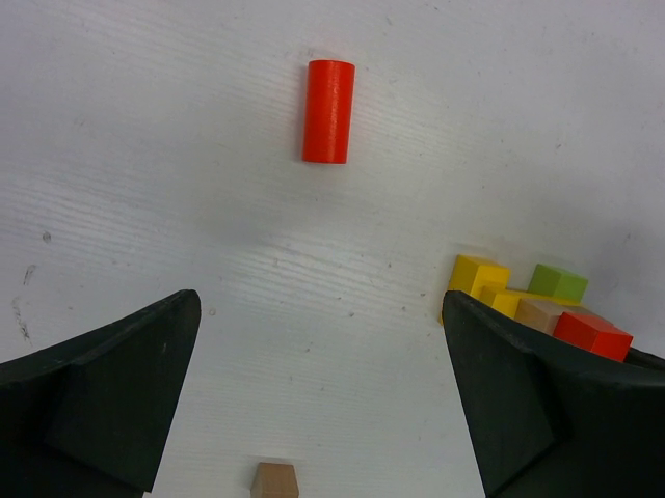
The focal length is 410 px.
Estimate the distance from the camera to the spot at (111, 188). [meters] Format: JSON
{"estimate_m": 0.206}
Estimate the distance from the camera to the spot at (323, 255). [meters] Format: JSON
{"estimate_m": 0.247}
Estimate the distance from the camera to the spot at (225, 249). [meters] Format: JSON
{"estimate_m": 0.230}
Estimate the distance from the camera to the spot at (432, 29). [meters] Format: JSON
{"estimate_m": 0.228}
Estimate the distance from the camera to the spot at (555, 274). [meters] Format: JSON
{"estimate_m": 0.276}
Estimate the distance from the camera to the spot at (644, 293). [meters] Format: JSON
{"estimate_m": 0.337}
How far back from the lens is the spot at (370, 86)? [meters] Format: JSON
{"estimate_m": 0.227}
